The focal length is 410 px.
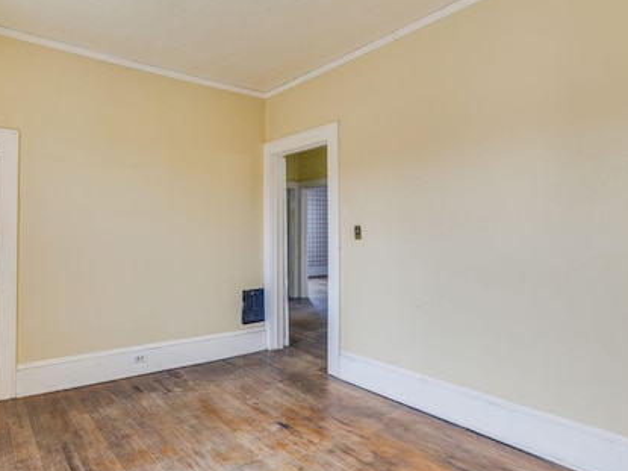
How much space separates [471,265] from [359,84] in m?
1.75

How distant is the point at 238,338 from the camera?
417 centimetres

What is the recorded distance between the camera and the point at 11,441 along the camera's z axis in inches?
88.0

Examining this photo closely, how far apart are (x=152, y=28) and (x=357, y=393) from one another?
3.27m

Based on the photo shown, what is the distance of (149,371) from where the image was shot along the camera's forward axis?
3.51 meters

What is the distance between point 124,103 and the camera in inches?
135

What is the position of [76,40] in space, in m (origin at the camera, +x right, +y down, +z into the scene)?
(-1.92, -1.57, 3.05)

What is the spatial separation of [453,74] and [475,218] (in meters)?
0.99

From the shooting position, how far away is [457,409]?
2.88 m

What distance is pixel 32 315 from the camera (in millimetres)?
2898

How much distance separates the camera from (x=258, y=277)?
4.38 metres

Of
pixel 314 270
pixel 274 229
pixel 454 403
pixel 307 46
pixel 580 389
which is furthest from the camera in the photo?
pixel 314 270

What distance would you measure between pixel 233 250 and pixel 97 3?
2425mm

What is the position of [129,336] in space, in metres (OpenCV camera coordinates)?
(-1.66, 0.90, 3.41)

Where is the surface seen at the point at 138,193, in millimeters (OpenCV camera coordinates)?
(-1603, -384, 3497)

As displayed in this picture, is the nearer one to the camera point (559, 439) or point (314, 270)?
point (559, 439)

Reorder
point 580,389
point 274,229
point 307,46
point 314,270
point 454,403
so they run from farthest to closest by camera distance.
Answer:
point 314,270, point 274,229, point 307,46, point 454,403, point 580,389

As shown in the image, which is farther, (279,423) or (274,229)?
(274,229)

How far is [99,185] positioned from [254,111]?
1.90m

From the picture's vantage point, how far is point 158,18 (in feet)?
9.31

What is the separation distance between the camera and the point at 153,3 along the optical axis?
2.65m

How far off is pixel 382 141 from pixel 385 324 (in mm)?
1459

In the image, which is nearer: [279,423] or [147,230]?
[279,423]
